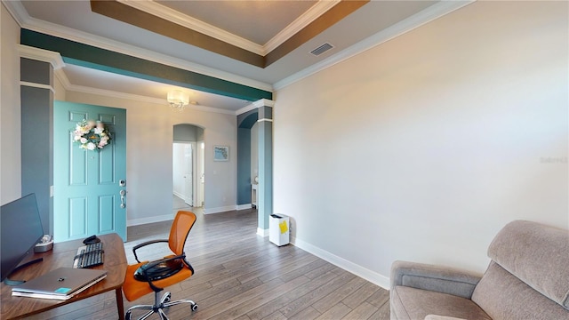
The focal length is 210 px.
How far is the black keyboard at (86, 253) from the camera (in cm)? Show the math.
Edges: (74, 257), (103, 257)
Physical size: about 21.5 cm
Apparent size = 103 - 74 = 29 px
Distance from the camera = focal length * physical size / apparent size = 210 * 21.5 / 29 = 155.7 cm
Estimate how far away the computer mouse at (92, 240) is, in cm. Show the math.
Edges: (82, 241), (99, 238)
Physical size: about 14.7 cm
Apparent size = sqrt((99 - 82)^2 + (241 - 238)^2) = 17 px
Distance from the camera = focal length * physical size / apparent size = 210 * 14.7 / 17 = 181.6 cm
